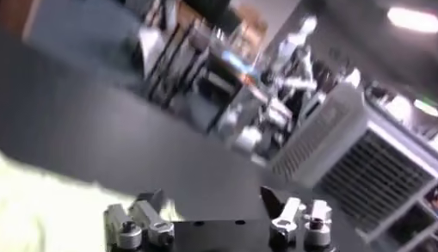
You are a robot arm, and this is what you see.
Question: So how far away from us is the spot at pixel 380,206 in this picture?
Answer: Roughly 141.1 cm

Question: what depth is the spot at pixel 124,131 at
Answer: Roughly 48.5 cm

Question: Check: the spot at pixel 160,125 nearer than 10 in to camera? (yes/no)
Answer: No

